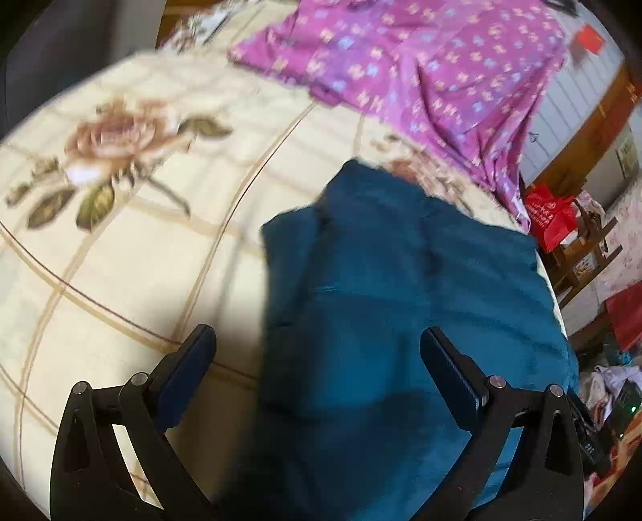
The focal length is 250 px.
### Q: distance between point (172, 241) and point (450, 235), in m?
0.24

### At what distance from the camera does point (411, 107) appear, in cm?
69

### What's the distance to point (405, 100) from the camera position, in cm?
65

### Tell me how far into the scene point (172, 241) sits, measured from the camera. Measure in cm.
17

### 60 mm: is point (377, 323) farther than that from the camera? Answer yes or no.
Yes

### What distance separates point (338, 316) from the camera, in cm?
13

